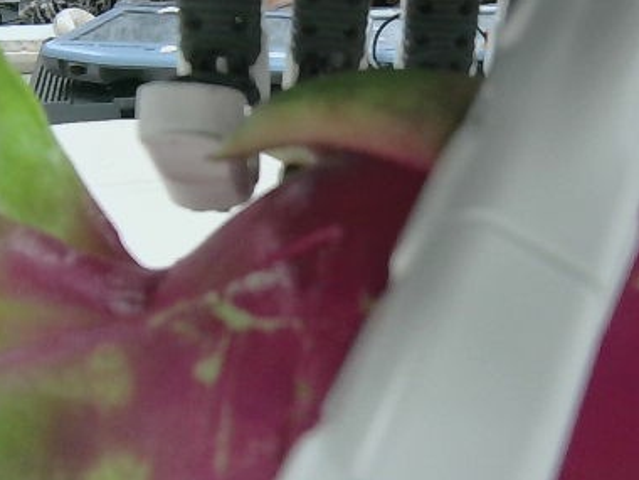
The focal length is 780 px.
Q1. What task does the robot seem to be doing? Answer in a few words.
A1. Grasping a dragon fruit.

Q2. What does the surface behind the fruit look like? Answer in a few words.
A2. A plain white surface.

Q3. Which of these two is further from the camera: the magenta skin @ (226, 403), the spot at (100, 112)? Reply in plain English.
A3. Probably the spot at (100, 112).

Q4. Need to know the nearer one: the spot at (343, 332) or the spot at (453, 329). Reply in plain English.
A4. The spot at (453, 329) is nearer.

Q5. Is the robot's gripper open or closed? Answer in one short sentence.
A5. The gripper looks at least partly open, with its fingers around the fruit.

